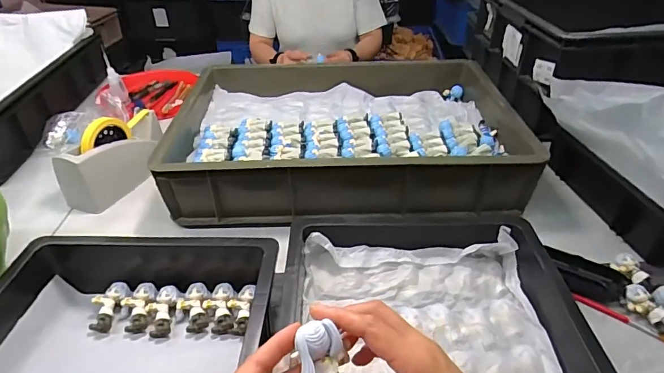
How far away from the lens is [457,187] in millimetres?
632

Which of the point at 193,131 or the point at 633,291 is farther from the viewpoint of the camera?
the point at 193,131

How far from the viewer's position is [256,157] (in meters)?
0.68

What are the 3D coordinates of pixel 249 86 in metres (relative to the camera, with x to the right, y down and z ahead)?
(-0.179, -0.217, 0.911)

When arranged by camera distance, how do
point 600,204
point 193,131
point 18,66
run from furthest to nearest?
point 18,66
point 193,131
point 600,204

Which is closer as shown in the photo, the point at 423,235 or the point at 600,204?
the point at 423,235

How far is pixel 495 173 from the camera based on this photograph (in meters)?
0.60

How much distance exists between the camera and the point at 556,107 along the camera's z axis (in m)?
0.66

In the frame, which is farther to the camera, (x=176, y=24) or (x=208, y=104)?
(x=176, y=24)

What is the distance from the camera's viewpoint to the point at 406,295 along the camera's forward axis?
0.52 metres

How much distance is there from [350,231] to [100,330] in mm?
317

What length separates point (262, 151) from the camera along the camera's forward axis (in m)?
0.69

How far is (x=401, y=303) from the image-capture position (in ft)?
1.68

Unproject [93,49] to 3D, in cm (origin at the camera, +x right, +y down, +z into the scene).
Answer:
(-57.5, -33.1, 101.7)

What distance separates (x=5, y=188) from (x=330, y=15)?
0.87 metres

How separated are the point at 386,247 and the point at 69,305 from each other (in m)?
0.40

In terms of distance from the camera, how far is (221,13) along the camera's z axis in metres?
2.00

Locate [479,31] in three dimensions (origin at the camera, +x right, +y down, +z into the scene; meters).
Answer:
(0.321, -0.336, 0.916)

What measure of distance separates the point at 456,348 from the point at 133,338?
371 millimetres

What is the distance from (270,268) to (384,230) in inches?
6.17

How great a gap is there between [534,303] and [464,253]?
3.84 inches

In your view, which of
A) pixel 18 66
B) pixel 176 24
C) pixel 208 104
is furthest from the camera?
pixel 176 24

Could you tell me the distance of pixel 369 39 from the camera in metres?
1.20
